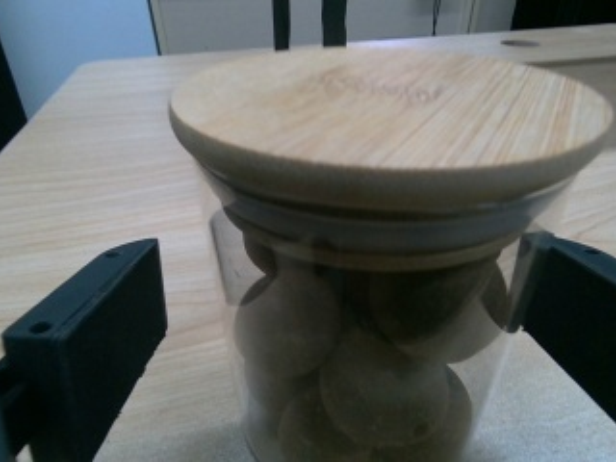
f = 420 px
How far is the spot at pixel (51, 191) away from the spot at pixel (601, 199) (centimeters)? It comes to 29.4 centimeters.
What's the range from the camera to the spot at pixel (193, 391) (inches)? That's 4.9 inches.
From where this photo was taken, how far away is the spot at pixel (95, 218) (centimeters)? Somewhere near 20.5 centimeters.
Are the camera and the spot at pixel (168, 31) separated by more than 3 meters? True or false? False
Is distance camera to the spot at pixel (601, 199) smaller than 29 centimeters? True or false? True
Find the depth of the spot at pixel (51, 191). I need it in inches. Close to 9.0 inches.
